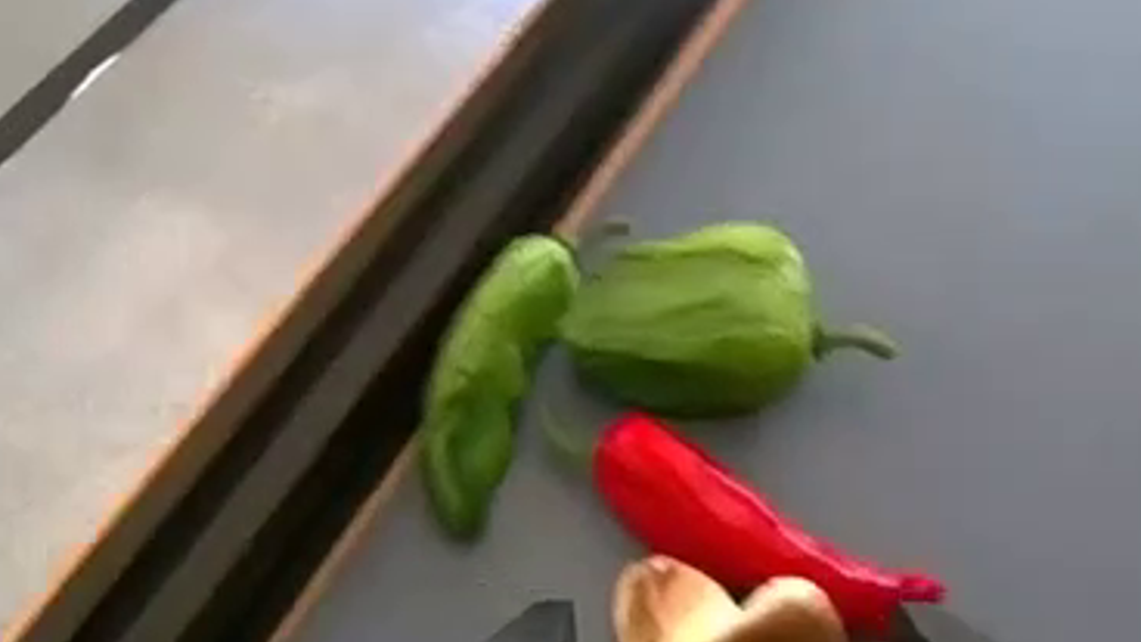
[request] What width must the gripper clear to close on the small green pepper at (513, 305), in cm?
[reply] Best guess: 1.5 cm.
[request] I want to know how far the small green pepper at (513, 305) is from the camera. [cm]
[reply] 15.9 cm from the camera.
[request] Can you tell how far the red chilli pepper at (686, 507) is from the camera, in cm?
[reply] I'd say 14.7 cm.
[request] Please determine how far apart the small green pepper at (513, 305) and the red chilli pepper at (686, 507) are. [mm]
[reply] Best guess: 43 mm.
